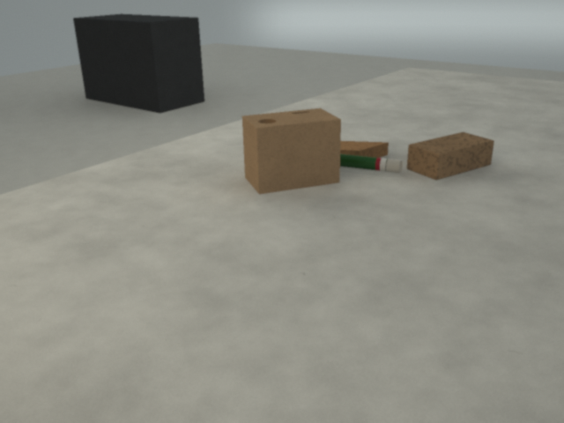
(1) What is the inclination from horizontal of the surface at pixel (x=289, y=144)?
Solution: 90 degrees.
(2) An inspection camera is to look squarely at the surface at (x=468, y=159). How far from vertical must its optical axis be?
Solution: 90 degrees.
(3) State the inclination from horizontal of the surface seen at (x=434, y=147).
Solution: 2 degrees.
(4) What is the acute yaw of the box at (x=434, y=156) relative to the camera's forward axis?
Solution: 58 degrees.
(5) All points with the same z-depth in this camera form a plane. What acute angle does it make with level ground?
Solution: 66 degrees.
